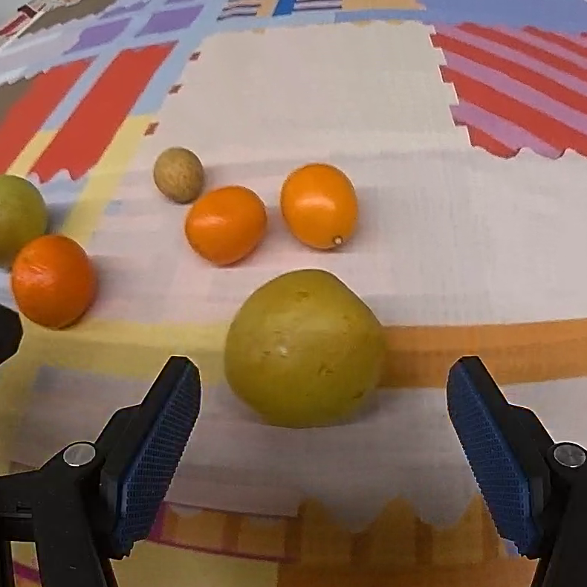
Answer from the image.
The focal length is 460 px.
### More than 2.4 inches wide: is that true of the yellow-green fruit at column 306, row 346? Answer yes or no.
No.

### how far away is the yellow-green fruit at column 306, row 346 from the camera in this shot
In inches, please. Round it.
5 inches.

